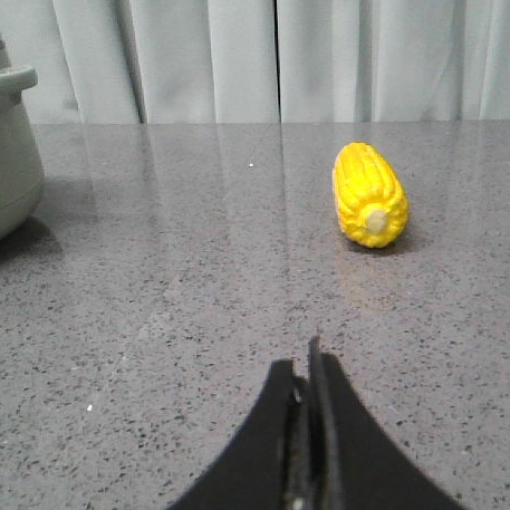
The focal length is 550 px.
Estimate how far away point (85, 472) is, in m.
0.211
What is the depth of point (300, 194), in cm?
49.0
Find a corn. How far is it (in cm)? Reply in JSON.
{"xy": [369, 198], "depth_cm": 35.8}
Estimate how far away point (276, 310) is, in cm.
31.2
